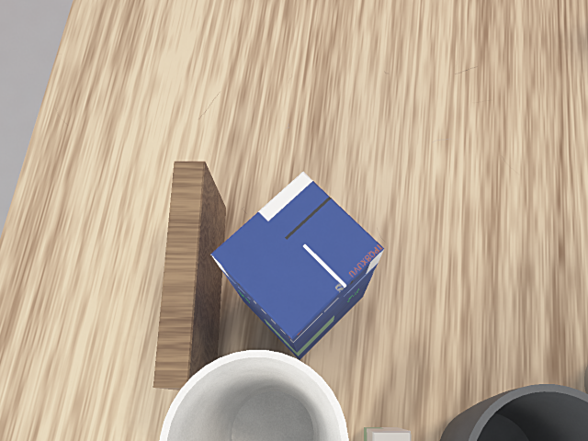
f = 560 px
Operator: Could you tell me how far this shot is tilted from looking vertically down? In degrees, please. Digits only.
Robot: 18
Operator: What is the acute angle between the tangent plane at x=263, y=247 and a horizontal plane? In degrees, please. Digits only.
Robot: 0
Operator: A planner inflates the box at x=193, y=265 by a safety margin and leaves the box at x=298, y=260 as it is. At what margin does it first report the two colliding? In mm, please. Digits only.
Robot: 14
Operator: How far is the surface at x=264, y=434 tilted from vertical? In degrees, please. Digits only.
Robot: 90
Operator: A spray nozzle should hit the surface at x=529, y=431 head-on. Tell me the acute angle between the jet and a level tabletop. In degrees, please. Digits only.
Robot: 8
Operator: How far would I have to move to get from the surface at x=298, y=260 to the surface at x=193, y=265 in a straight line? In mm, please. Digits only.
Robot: 69
